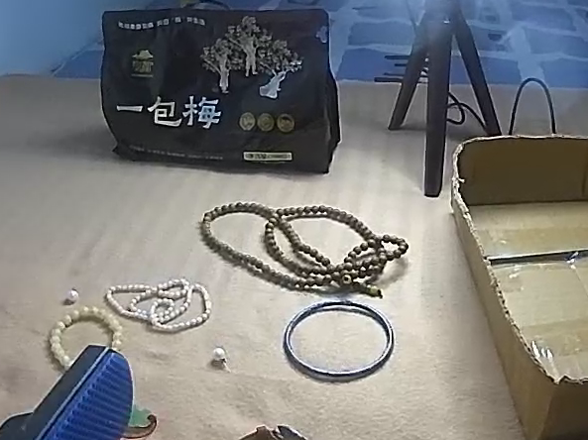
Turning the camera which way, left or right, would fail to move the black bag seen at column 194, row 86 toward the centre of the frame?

Right.

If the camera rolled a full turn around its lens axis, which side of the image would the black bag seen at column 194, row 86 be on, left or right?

Left.

